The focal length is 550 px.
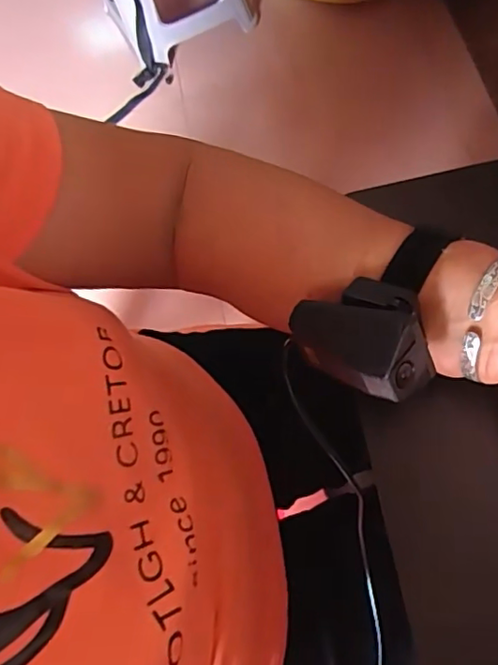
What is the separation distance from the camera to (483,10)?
4.103 feet

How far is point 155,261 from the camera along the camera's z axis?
13.70 inches

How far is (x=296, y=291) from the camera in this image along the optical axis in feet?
0.930

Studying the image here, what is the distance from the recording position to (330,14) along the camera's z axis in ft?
4.301

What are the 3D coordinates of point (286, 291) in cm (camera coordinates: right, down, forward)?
(2.4, -2.5, 28.9)

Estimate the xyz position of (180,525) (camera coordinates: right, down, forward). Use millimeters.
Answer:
(-25, 85, 294)

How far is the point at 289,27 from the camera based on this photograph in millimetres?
1396

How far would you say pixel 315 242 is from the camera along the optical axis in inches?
10.99

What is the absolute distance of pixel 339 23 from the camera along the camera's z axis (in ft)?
4.330

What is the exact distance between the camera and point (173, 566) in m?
0.280

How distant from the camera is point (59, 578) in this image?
0.239m
